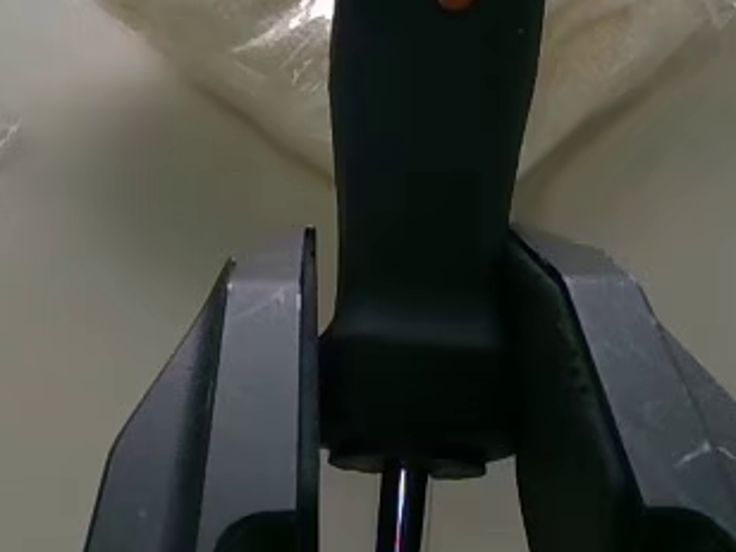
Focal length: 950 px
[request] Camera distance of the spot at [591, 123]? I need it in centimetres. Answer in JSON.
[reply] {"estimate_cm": 19.7}
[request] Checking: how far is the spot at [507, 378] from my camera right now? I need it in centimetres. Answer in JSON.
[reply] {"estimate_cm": 8.8}
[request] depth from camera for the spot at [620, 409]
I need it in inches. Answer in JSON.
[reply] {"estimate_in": 2.7}
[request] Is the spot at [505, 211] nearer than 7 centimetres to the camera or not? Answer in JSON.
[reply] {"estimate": false}
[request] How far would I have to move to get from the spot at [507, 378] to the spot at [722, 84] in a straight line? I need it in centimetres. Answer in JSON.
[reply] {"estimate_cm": 14.7}
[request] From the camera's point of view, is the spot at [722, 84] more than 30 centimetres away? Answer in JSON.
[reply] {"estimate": false}
